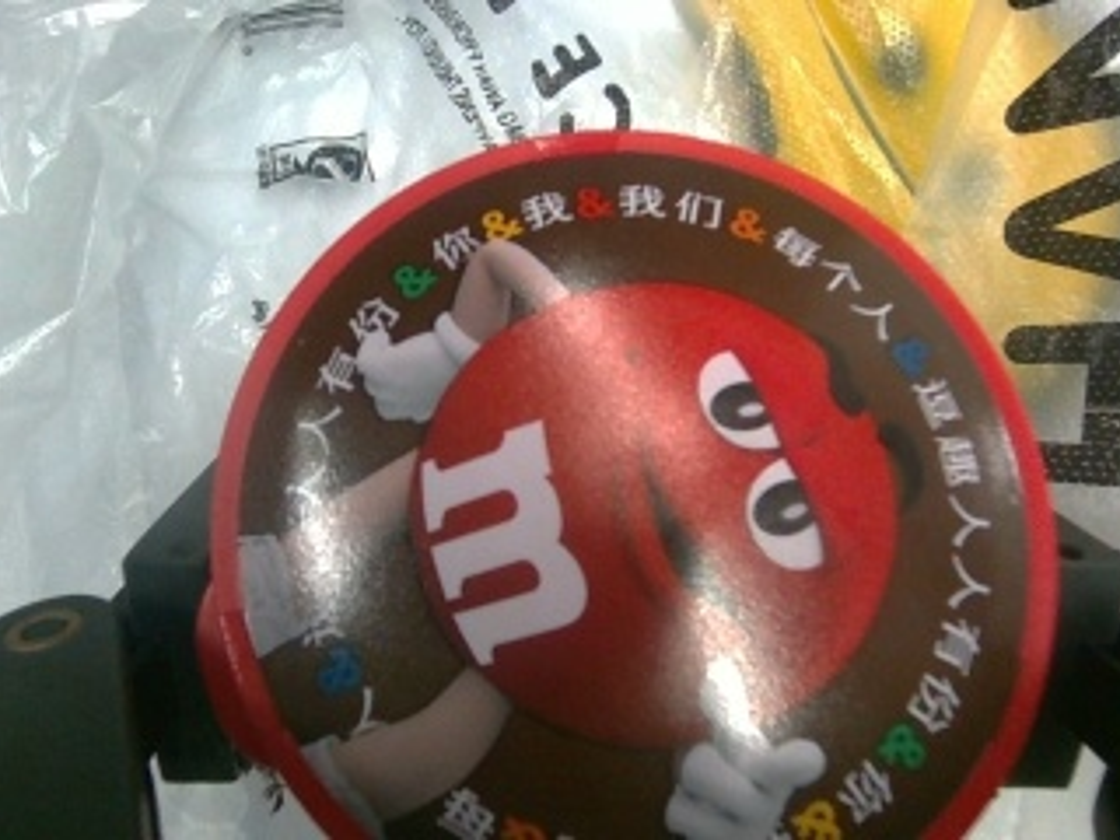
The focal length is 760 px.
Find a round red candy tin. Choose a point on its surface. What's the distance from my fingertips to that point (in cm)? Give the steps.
Where the fingertips would meet: pixel (573, 463), depth ~ 11.2 cm
Round red candy tin: pixel (631, 596), depth ~ 4.9 cm
Forward = object depth - fingertip depth = 4.9 - 11.2 = -6.3 cm
Right of the fingertips ~ -0.1 cm
Down from the fingertips ~ 0.5 cm
Total distance = sqrt(forward**2 + right**2 + down**2) = sqrt((-6.3)**2 + (-0.1)**2 + 0.5**2) = 6.3 cm
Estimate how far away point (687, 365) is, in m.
0.053
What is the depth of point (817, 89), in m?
0.137
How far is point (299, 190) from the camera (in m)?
0.138
